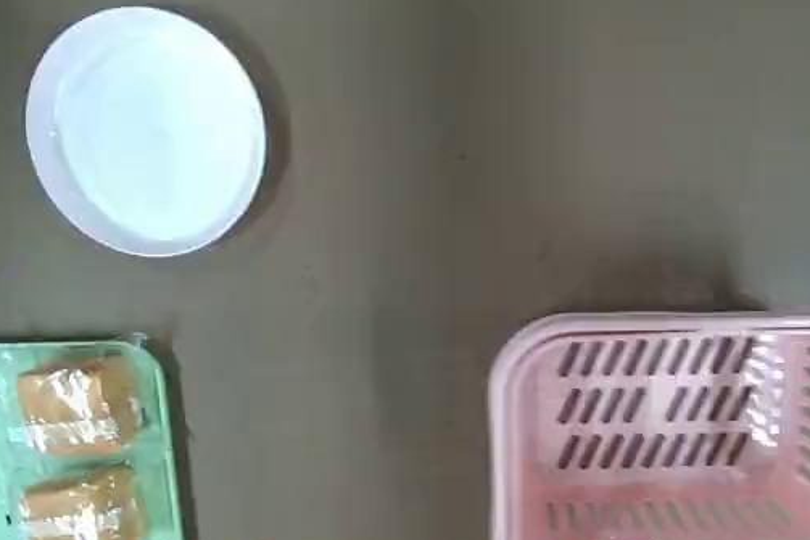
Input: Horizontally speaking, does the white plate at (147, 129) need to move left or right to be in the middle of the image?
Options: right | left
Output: right
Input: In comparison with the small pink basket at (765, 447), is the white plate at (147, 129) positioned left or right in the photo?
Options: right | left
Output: left
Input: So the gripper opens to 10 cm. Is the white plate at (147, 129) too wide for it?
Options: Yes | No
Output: Yes
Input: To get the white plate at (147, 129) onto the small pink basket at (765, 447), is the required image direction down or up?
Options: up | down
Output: down
